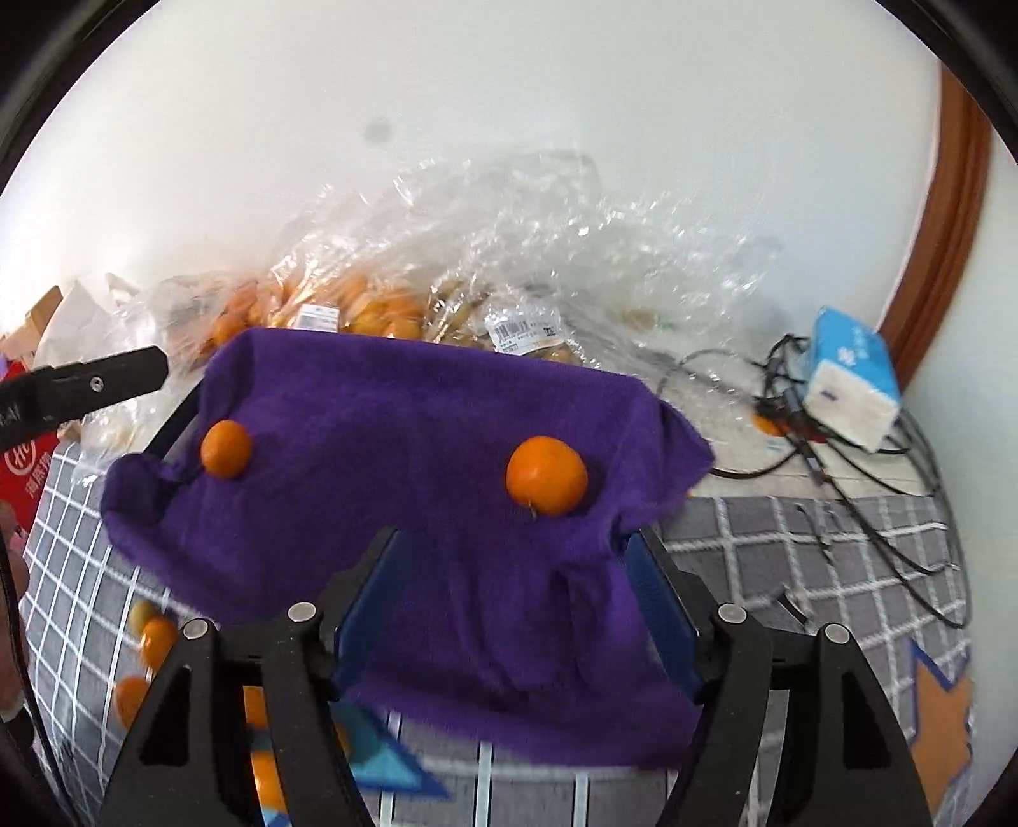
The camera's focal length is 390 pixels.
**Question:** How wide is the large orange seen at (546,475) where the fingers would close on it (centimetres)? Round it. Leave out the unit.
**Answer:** 4

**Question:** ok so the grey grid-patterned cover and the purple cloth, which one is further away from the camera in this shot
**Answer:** grey grid-patterned cover

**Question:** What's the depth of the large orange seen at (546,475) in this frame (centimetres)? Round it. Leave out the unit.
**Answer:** 19

